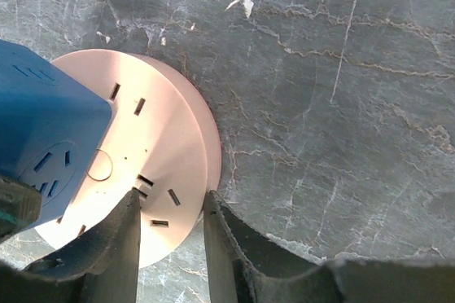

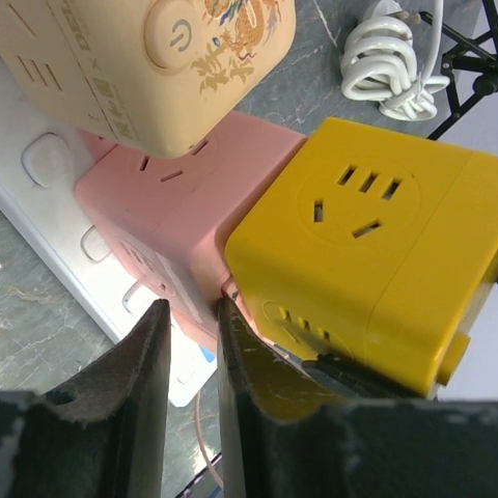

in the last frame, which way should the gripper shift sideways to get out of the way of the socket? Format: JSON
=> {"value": "left"}
